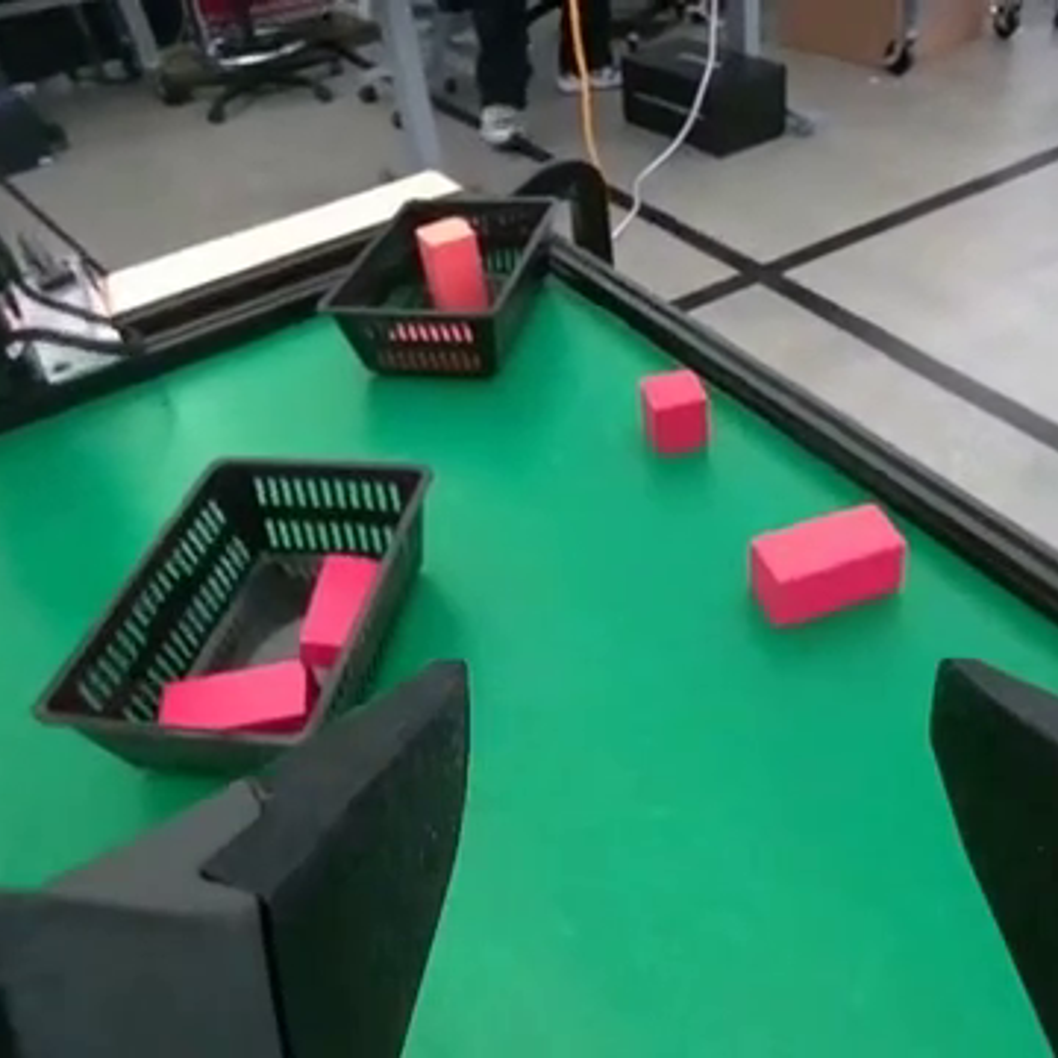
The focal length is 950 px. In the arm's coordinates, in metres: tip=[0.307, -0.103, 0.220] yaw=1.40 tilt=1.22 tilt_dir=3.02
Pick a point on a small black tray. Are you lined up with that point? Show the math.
Small black tray: at (216, 592)
Spot straight below the gripper: below the image
Gap right in the image: about -0.219 m
Gap up in the image: about 0.241 m
Image right, in the arm's axes = (cos(yaw), sin(yaw)) = (cos(1.40), sin(1.40)) = (0.170, 0.985)
Image up, in the arm's axes = (-sin(yaw), cos(yaw)) = (-0.985, 0.170)
Move = gap right * image right + gap up * image up = -0.219 * (0.170, 0.985) + 0.241 * (-0.985, 0.170) = (-0.275, -0.175) m
Target = tip + move = (0.307, -0.103) + (-0.275, -0.175) = (0.032, -0.278) m
Length of the move = sqrt((-0.275)^2 + (-0.175)^2) = 0.326 m
Lined up (within 0.02 m)? 0.326 >= 0.02, so no
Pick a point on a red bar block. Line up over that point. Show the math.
Red bar block: at (674, 398)
Spot straight below the gripper: below the image
Gap right in the image: about -0.001 m
Gap up in the image: about 0.353 m
Image right, in the arm's axes = (cos(yaw), sin(yaw)) = (cos(1.40), sin(1.40)) = (0.170, 0.985)
Image up, in the arm's axes = (-sin(yaw), cos(yaw)) = (-0.985, 0.170)
Move = gap right * image right + gap up * image up = -0.001 * (0.170, 0.985) + 0.353 * (-0.985, 0.170) = (-0.348, 0.059) m
Target = tip + move = (0.307, -0.103) + (-0.348, 0.059) = (-0.041, -0.044) m
Length of the move = sqrt((-0.348)^2 + 0.059^2) = 0.353 m
Lined up to begin with (within 0.02 m)? 0.353 >= 0.02, so no
